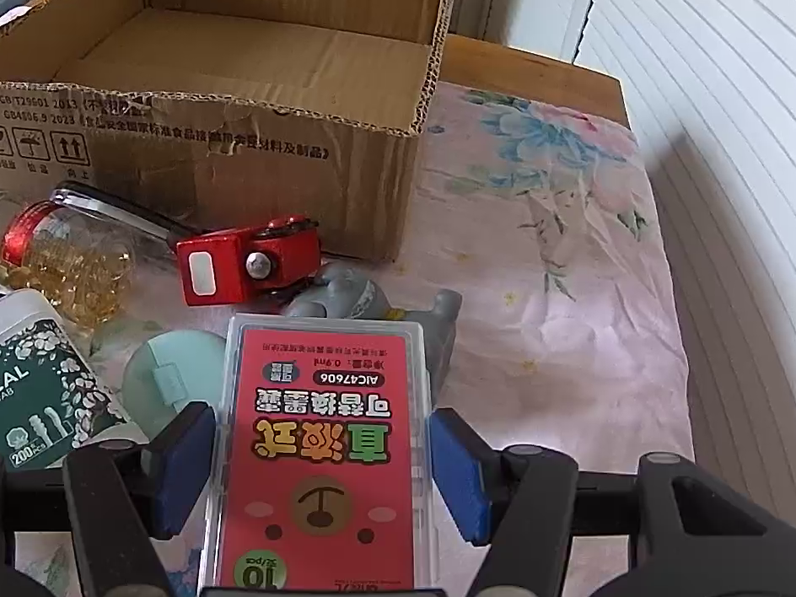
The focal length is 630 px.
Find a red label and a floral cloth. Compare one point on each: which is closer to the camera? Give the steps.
Red label: pixel (318, 512), depth ≈ 12.9 cm
Floral cloth: pixel (534, 215), depth ≈ 33.6 cm
Comparison: 12.9 < 33.6
Answer: red label
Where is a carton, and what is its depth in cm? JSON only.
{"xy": [303, 82], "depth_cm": 39.5}
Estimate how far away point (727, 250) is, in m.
0.429
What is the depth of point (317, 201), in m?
0.279
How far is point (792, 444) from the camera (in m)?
0.320
